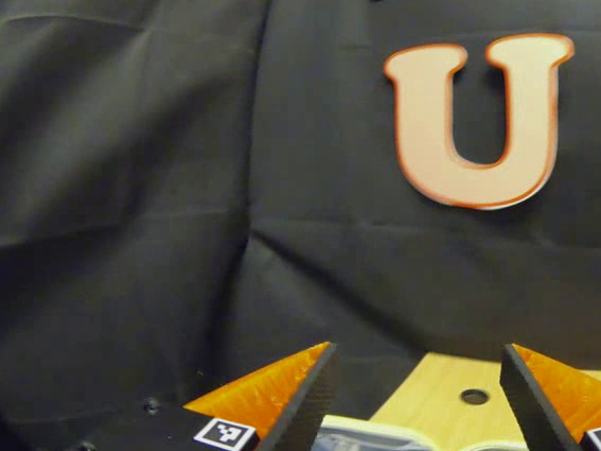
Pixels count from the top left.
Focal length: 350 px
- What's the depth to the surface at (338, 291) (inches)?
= 28.1
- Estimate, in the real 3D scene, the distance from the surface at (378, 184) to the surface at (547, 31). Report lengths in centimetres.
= 42.4
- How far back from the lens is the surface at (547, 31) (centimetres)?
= 34.0
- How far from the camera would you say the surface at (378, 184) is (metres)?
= 0.590
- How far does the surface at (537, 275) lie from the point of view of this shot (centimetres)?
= 46.2
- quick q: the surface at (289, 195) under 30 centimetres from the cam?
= nope
